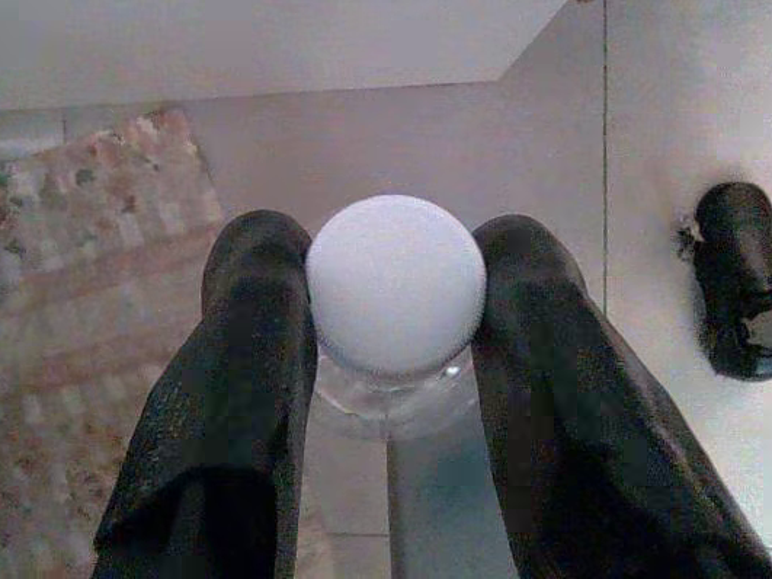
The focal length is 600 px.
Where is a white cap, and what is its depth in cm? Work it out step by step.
Pixel: (394, 265)
Endpoints: (396, 195), (396, 378)
Span in pixels = 378 - 195 = 183 px
True span ≈ 2.6 cm
Distance from the camera = focal length × true span / span in pixels = 600 × 2.6 / 183 = 8.5 cm
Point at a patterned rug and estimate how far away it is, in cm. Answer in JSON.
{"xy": [64, 252], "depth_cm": 66.4}
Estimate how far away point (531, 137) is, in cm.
60.3
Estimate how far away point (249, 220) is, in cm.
9.7
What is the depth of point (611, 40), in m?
0.589
